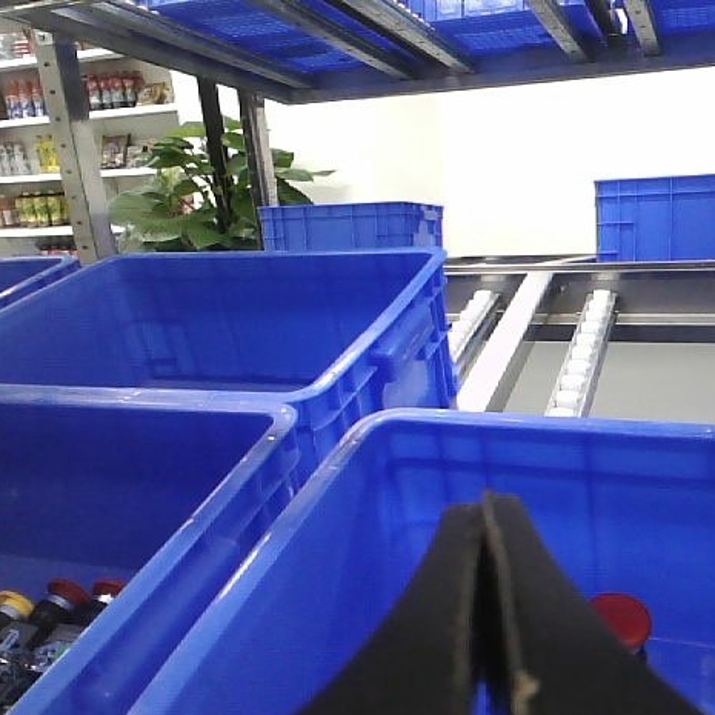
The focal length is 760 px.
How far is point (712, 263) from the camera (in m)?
1.083
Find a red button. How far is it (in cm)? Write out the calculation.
Location: (625, 614)
Edge pixels: (610, 594), (646, 640)
Apparent size = sqrt((646 - 610)**2 + (640 - 594)**2) = 58 px
True size ~ 3.1 cm
Distance = focal length * true size / apparent size = 760 * 3.1 / 58 = 40.6 cm
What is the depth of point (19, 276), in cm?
92.8
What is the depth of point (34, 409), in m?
0.566
